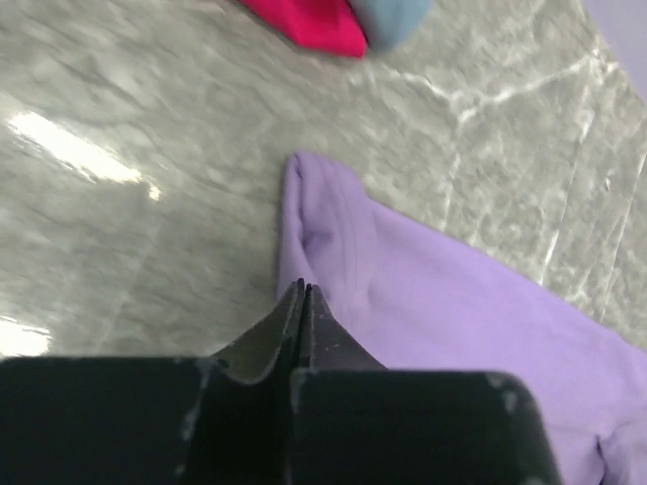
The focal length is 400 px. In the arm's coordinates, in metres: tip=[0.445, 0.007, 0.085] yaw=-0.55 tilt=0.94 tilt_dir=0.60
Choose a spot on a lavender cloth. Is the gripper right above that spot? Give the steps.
Lavender cloth: pixel (426, 302)
Where the gripper would land: (246, 271)
Error right in the picture ≈ 0.120 m
Error up in the picture ≈ -0.026 m
Picture right, in the arm's axes = (cos(yaw), sin(yaw)) = (cos(-0.55), sin(-0.55)) = (0.853, -0.523)
Picture up, in the arm's axes = (-sin(yaw), cos(yaw)) = (0.523, 0.853)
Move = error right × picture right + error up × picture up = 0.120 × (0.853, -0.523) + (-0.026) × (0.523, 0.853) = (0.089, -0.085) m
Goal = tip + move = (0.445, 0.007) + (0.089, -0.085) = (0.534, -0.078) m
Distance to move = √(0.089² + (-0.085)²) = 0.123 m
Lined up (within 0.02 m)? 0.123 ≥ 0.02, so no
